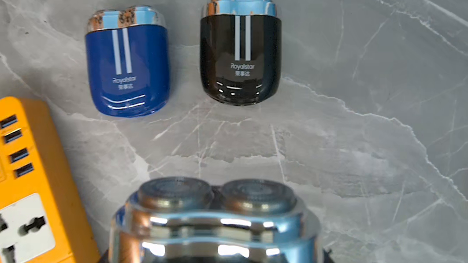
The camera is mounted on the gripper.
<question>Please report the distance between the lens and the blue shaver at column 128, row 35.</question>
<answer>19.4 cm</answer>
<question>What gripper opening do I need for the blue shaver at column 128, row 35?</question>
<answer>5.3 cm</answer>
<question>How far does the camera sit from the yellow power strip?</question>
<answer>18.0 cm</answer>
